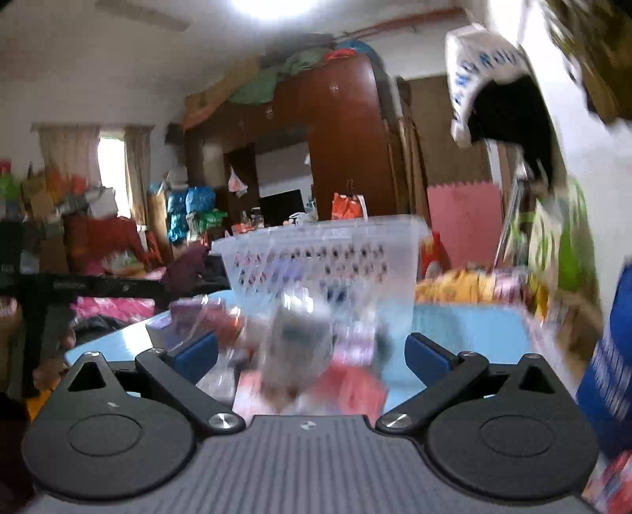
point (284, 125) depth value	2779 millimetres.
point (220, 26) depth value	2417 millimetres.
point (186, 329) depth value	280 millimetres.
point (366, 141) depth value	2407 millimetres.
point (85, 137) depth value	2605 millimetres.
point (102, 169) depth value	2918 millimetres.
